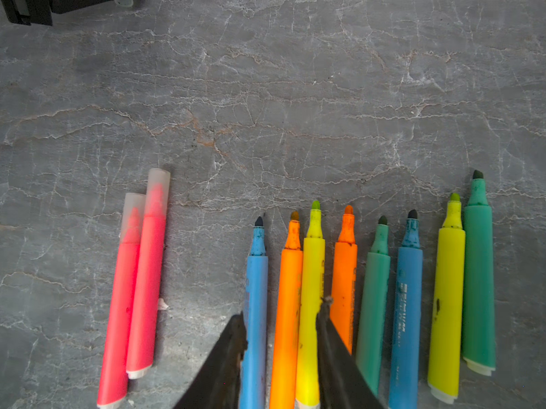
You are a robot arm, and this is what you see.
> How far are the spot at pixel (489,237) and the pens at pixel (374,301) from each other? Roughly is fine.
~3 inches
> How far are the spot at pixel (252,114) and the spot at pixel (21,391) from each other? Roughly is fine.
~10 inches
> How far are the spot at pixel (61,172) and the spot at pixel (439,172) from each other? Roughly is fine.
~12 inches
